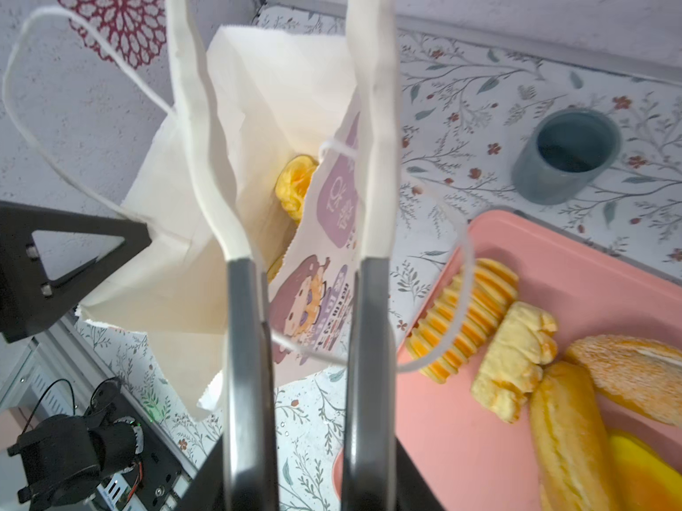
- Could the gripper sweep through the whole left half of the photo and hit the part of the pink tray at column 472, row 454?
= no
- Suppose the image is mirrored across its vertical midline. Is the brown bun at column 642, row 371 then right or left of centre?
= left
